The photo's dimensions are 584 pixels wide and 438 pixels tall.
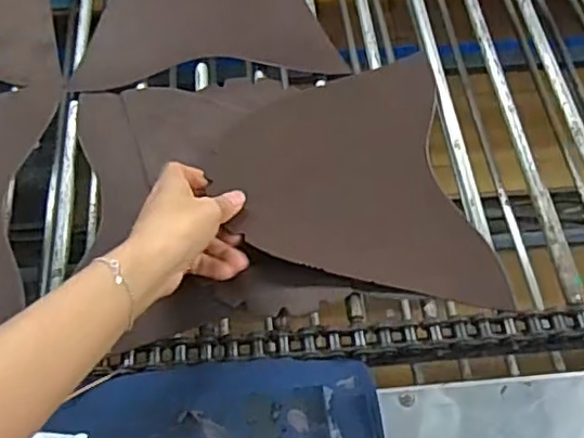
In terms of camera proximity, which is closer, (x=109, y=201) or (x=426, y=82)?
(x=109, y=201)

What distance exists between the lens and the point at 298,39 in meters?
0.639

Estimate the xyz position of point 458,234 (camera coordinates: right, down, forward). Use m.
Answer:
(0.137, 0.012, 0.538)

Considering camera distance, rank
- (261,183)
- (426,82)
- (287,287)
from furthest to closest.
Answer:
(426,82)
(261,183)
(287,287)

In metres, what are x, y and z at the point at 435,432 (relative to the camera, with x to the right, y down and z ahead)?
(0.095, 0.141, 0.445)

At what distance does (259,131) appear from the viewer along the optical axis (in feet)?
1.880

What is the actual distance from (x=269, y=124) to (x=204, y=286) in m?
0.167

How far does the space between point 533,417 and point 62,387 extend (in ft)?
1.003

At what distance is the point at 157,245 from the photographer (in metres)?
0.404

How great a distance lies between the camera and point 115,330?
1.238 feet

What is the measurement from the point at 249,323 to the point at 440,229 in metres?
0.177

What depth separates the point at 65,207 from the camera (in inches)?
21.08

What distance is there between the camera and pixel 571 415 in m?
0.452

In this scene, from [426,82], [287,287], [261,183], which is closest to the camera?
[287,287]

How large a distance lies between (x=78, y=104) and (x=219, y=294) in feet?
0.762

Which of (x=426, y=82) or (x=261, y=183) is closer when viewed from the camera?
(x=261, y=183)

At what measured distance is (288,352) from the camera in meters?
0.487

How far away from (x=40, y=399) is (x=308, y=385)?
189 mm

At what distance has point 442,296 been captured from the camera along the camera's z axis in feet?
1.685

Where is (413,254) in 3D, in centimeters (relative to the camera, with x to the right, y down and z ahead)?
(9.8, 2.8, 53.2)

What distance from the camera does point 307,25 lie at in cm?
64.8

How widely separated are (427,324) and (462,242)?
0.079 metres

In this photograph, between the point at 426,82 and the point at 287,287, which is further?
the point at 426,82
